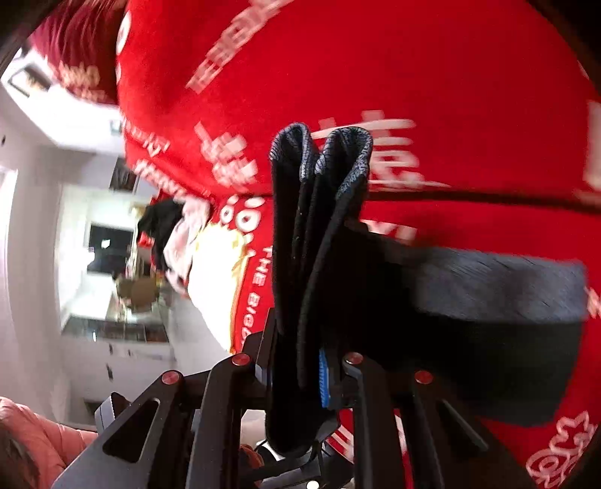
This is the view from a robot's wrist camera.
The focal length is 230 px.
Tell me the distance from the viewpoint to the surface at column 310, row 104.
9.4 in from the camera.
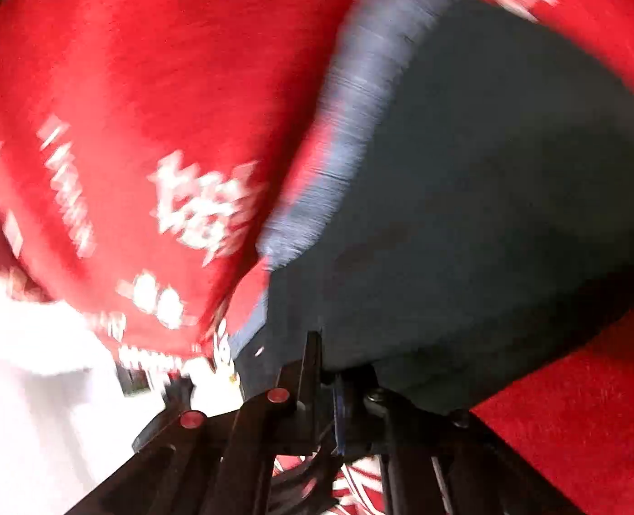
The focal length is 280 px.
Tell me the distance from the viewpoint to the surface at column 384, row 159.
6.7 in from the camera.
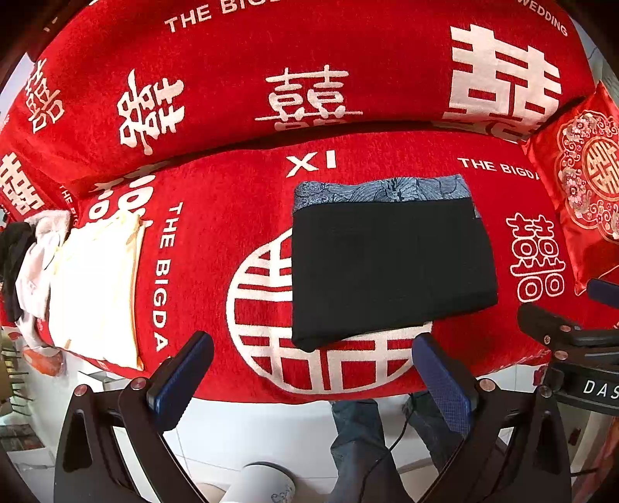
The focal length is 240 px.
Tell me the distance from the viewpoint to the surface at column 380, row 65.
12.0 in from the camera.
